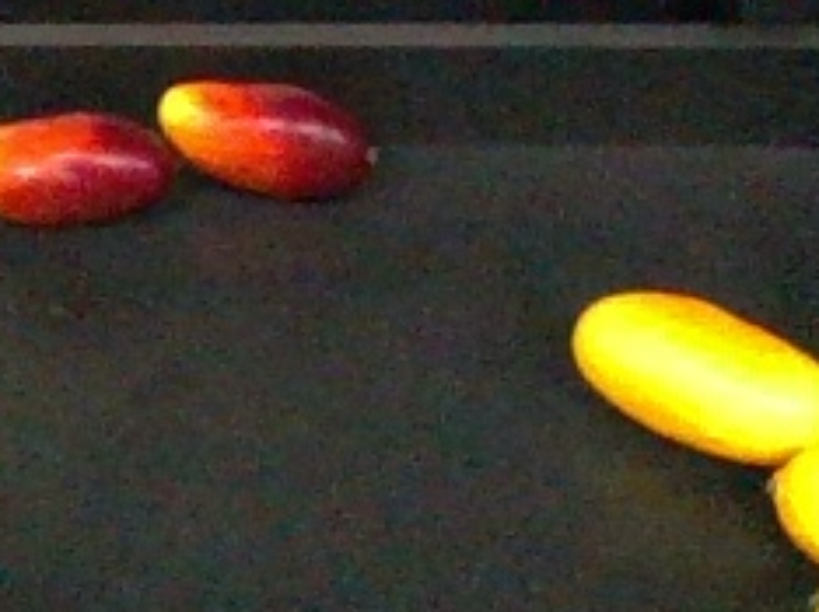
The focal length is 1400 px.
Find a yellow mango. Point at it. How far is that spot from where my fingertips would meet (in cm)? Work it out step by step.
Where the fingertips would meet: pixel (341, 473), depth: about 10.0 cm
Yellow mango: pixel (708, 379), depth: about 60.8 cm
Forward = object depth - fingertip depth = 60.8 - 10.0 = 50.8 cm
Right of the fingertips: about 20.0 cm
Down from the fingertips: about 7.3 cm
Total distance = sqrt(forward^2 + right^2 + down^2) = sqrt(50.8^2 + 20.0^2 + 7.3^2) = 55.1 cm
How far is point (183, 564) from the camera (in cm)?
59.2
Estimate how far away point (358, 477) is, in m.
0.63
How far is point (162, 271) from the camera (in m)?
0.75
